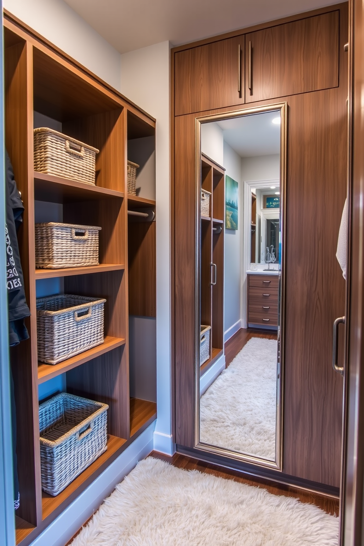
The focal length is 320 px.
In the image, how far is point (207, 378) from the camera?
2.01 meters

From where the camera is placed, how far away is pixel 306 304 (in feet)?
5.59

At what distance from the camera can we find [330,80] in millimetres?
1595

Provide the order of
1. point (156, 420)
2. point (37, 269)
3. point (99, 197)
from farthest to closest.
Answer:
point (156, 420)
point (99, 197)
point (37, 269)

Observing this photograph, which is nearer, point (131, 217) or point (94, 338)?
point (94, 338)

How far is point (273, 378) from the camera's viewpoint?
1796 mm

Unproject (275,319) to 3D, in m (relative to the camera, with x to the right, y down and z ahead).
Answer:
(0.52, 0.26, 1.79)

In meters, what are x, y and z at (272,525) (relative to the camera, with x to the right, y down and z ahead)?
(0.43, 1.19, 1.52)

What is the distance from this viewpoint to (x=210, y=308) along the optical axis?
199cm

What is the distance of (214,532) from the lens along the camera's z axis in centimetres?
147

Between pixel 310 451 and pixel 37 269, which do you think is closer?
pixel 37 269

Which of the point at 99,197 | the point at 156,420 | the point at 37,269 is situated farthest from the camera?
the point at 156,420

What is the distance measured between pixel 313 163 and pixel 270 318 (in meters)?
0.85

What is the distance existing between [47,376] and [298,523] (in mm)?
1354

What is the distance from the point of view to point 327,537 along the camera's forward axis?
56.6 inches

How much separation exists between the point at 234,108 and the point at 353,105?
4.09 feet

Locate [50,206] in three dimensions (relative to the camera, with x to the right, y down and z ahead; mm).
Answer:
(-746, -380, 1829)

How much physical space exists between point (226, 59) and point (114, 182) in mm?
928

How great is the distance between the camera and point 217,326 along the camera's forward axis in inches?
78.4

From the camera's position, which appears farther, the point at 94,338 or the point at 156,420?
the point at 156,420

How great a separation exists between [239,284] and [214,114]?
99 centimetres

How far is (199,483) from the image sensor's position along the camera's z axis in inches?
69.8

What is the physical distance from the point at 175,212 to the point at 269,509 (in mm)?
1663
